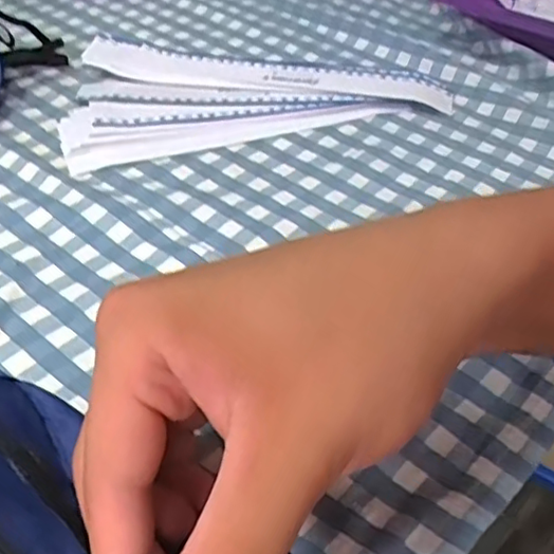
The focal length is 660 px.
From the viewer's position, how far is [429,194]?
1.187 ft

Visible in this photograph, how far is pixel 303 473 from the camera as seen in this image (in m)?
0.16

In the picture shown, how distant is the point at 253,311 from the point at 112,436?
0.162 feet

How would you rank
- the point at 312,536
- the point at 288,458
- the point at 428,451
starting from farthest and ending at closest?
the point at 428,451
the point at 312,536
the point at 288,458

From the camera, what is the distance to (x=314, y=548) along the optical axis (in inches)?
8.43

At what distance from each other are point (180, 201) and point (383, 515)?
19.2cm

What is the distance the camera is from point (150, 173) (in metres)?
0.36

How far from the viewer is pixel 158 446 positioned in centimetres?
17.5

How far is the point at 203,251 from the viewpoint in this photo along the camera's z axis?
32.0cm

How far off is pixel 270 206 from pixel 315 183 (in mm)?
34

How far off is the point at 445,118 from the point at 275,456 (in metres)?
0.31

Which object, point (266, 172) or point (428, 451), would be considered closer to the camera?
point (428, 451)

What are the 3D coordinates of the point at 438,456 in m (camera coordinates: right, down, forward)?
(0.060, 0.067, 0.246)

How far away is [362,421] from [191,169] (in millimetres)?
237

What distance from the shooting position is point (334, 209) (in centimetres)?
34.9

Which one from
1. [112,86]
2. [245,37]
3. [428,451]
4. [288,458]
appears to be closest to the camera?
[288,458]

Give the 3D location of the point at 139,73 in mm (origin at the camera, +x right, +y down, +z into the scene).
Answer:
(-90, -133, 433)

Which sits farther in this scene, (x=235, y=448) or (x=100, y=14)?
(x=100, y=14)

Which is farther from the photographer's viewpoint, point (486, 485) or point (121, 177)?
point (121, 177)

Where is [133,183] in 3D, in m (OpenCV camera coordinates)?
(-0.077, -0.050, 0.353)

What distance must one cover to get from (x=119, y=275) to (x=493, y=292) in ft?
0.60

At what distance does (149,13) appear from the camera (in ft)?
1.63

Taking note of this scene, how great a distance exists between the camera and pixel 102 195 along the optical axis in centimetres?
33.8
